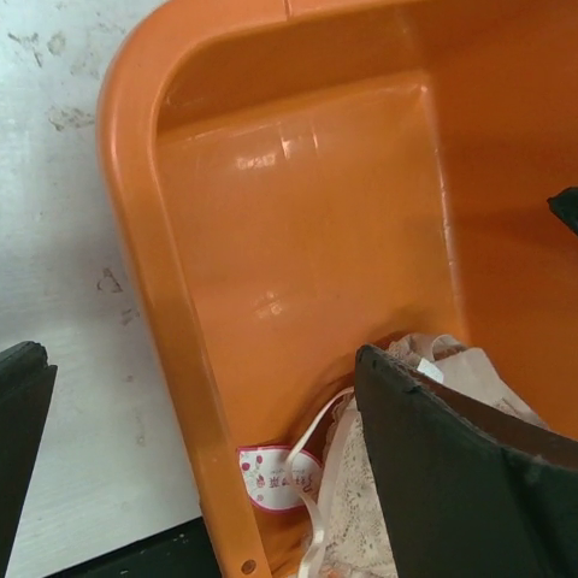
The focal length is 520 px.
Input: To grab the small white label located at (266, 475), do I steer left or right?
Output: Hmm, right.
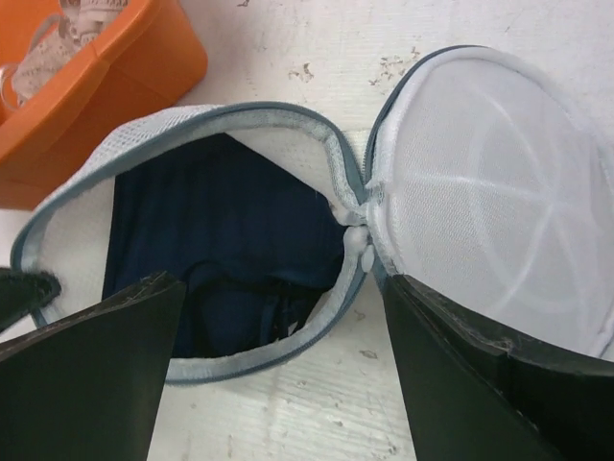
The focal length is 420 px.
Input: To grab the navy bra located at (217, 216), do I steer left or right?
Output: Hmm, left.
